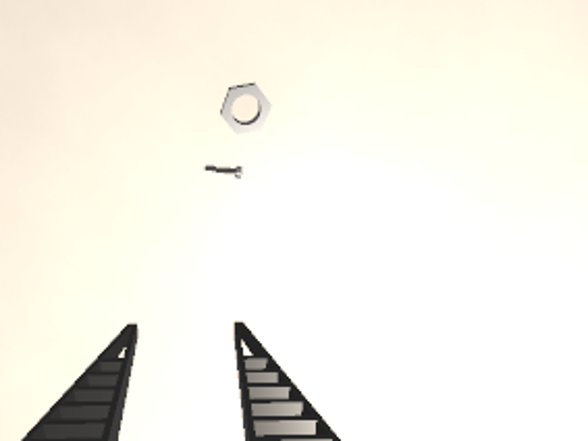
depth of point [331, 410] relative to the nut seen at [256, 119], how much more Estimated 11.8 centimetres.
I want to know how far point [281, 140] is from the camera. Roughly 38.8 centimetres.
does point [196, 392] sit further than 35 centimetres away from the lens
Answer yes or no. Yes
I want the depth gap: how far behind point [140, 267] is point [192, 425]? by 6.3 centimetres
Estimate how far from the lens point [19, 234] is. Approximately 37.5 centimetres.
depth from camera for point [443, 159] That's 41.4 centimetres.
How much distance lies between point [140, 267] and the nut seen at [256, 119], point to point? It's about 15.7 centimetres.
